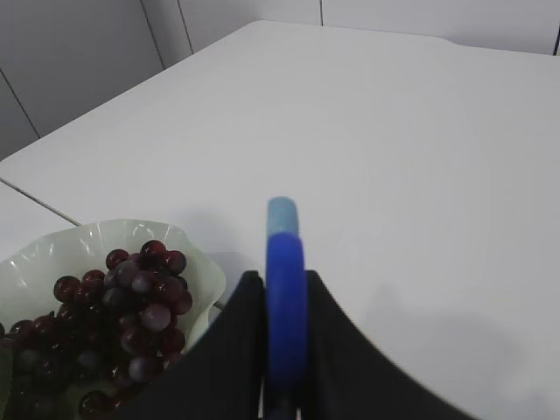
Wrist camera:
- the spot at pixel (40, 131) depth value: 996 mm
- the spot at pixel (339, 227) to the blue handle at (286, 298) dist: 332 mm
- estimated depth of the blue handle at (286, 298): 84 mm
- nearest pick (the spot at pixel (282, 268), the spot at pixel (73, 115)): the spot at pixel (282, 268)
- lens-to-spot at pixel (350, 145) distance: 519 mm
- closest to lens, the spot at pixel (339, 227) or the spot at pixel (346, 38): the spot at pixel (339, 227)
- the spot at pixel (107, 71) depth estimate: 1091 mm
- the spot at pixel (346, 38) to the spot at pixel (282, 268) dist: 778 mm
